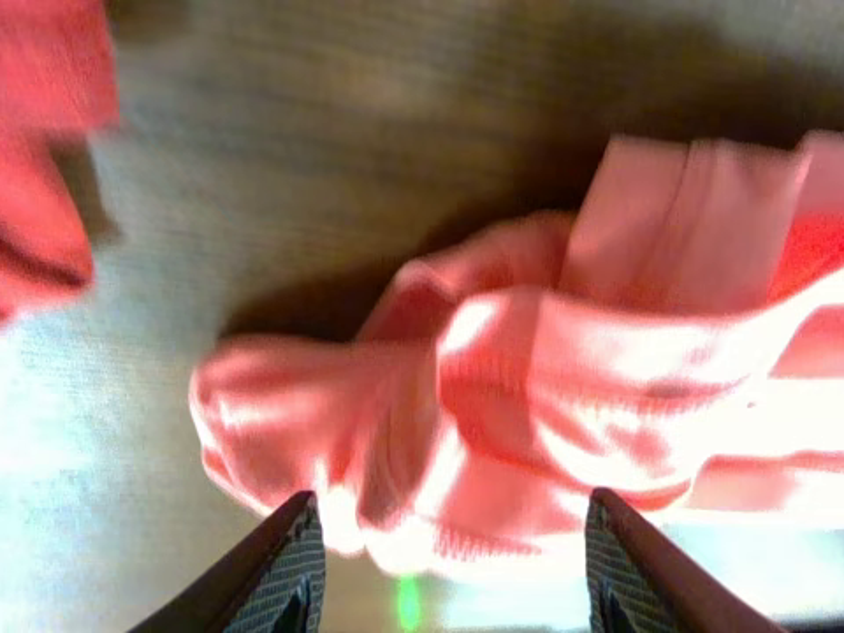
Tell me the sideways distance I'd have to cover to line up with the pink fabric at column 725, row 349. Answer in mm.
Right: 48mm
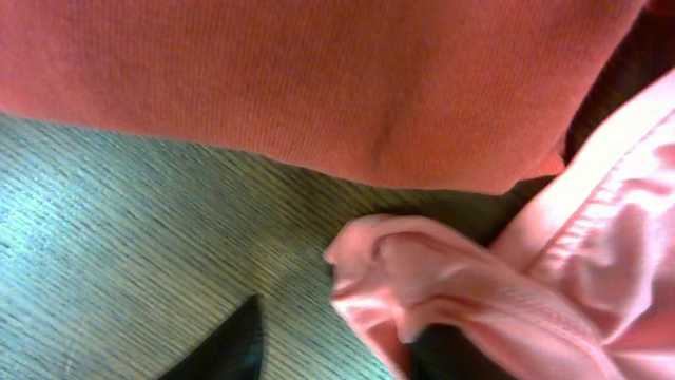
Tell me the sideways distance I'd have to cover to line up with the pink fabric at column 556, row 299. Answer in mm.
Right: 59mm
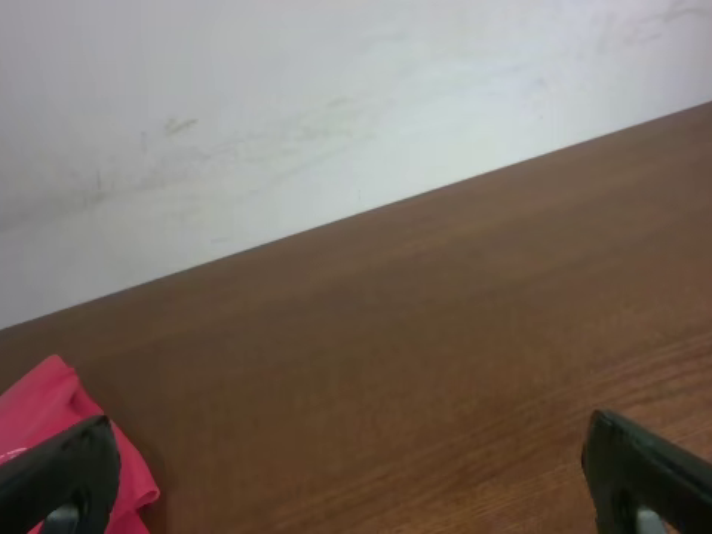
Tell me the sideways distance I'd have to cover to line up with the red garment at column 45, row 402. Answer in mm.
Left: 237mm
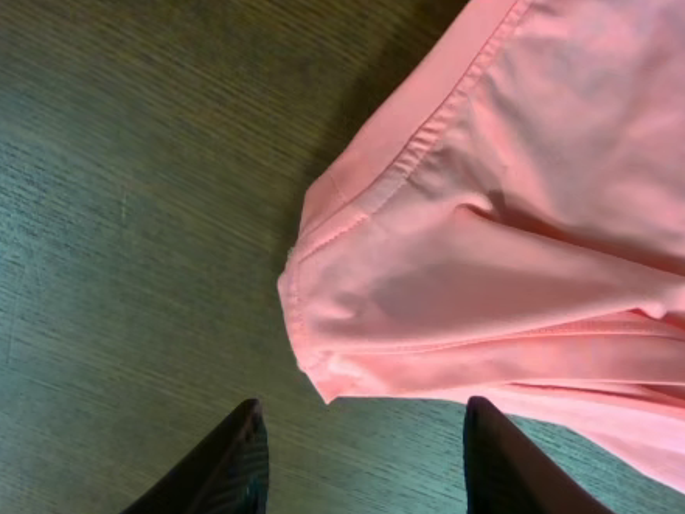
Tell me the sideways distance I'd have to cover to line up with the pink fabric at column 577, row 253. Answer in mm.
Right: 77mm
